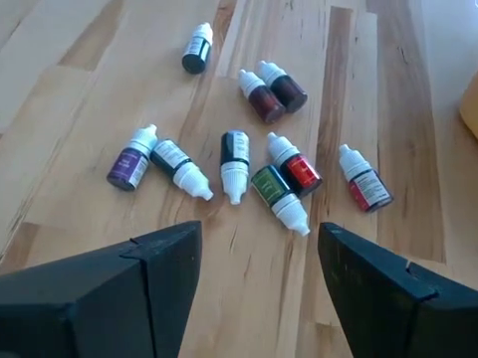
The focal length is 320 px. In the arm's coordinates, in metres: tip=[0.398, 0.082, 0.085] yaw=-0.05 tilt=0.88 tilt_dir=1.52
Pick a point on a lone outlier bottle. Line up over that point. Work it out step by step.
Lone outlier bottle: pixel (196, 48)
Going straight down, the gripper lands at: (250, 288)
Gap right in the image ≈ -0.040 m
Gap up in the image ≈ 0.173 m
Image right, in the arm's axes = (cos(yaw), sin(yaw)) = (cos(-0.05), sin(-0.05)) = (0.999, -0.050)
Image up, in the arm's axes = (-sin(yaw), cos(yaw)) = (0.050, 0.999)
Move = gap right * image right + gap up * image up = -0.040 * (0.999, -0.050) + 0.173 * (0.050, 0.999) = (-0.031, 0.175) m
New position = tip + move = (0.398, 0.082) + (-0.031, 0.175) = (0.367, 0.257) m
Distance to move = sqrt((-0.031)^2 + 0.175^2) = 0.178 m
Lined up already (within 0.02 m)? 0.178 >= 0.02, so no
